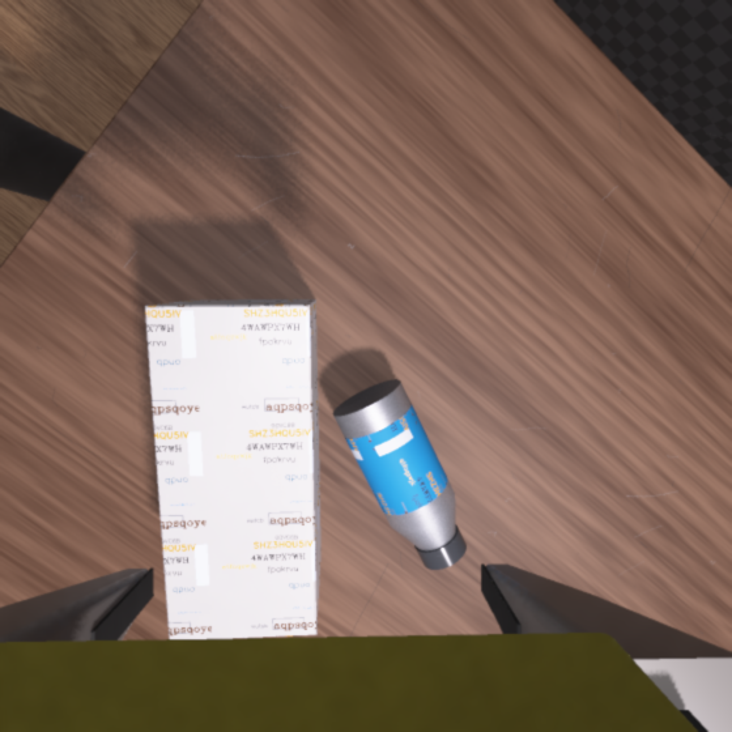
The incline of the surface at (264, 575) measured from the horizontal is 0°.
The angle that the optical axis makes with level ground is 80°.
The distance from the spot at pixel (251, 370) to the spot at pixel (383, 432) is 8.6 centimetres.
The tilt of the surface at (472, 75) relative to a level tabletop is 0°.
